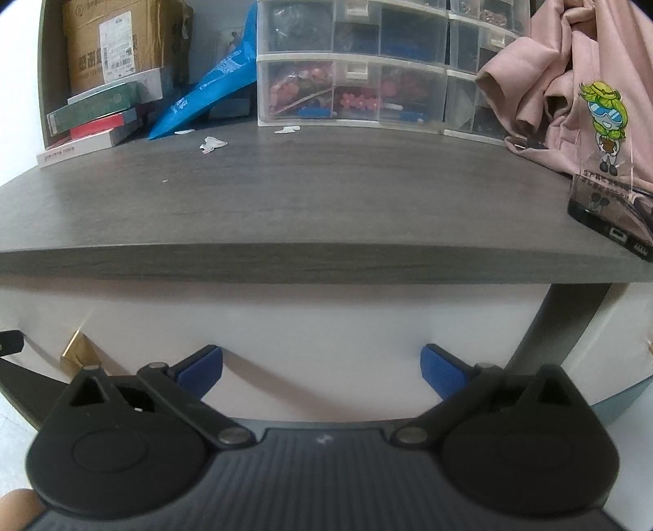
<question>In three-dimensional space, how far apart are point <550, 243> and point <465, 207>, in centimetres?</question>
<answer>~4.5 centimetres</answer>
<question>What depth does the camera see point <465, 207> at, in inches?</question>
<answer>~5.1 inches</answer>
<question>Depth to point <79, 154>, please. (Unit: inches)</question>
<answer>~12.1 inches</answer>
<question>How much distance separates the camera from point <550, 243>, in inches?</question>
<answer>~4.2 inches</answer>
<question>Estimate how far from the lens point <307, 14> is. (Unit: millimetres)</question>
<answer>~256 millimetres</answer>
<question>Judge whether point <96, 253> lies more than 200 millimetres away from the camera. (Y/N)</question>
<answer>N</answer>
